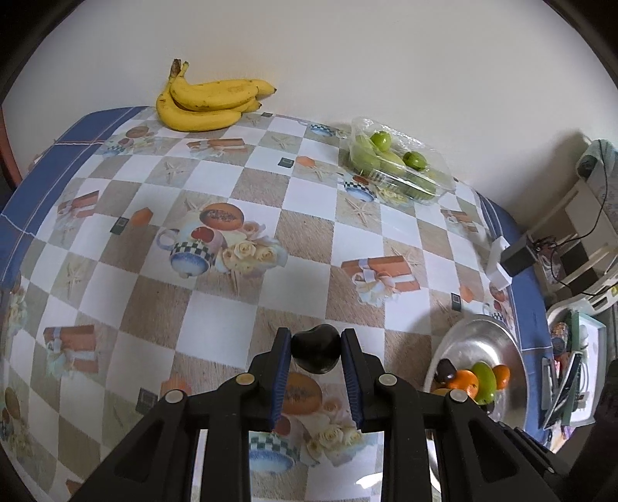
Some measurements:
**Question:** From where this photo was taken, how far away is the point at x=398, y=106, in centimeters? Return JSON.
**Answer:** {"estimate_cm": 35.5}

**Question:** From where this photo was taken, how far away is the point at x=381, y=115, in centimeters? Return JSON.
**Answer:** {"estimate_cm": 37.9}

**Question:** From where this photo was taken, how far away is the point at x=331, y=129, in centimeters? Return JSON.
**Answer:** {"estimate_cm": 40.7}

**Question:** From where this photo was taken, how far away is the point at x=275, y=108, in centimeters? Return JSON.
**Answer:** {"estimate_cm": 38.4}

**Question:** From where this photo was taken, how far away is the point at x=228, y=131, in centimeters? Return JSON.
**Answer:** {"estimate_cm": 33.4}

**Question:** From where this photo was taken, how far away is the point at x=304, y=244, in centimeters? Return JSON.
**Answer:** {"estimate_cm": 26.2}

